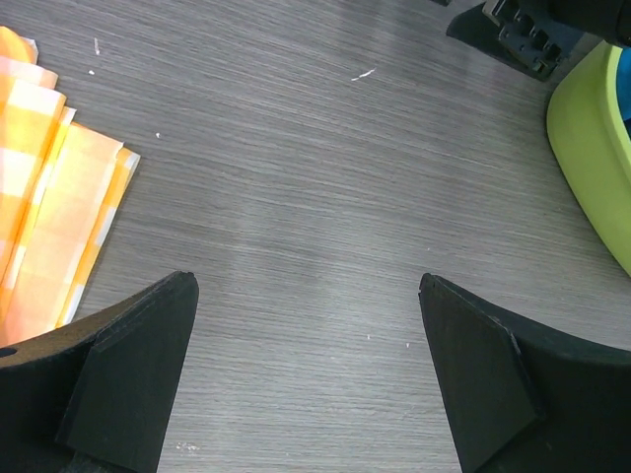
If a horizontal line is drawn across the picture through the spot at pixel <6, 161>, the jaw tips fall below it.
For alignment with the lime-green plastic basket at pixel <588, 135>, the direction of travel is right.
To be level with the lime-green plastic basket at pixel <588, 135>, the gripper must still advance 16.4 cm.
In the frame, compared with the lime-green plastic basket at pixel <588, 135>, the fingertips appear lower.
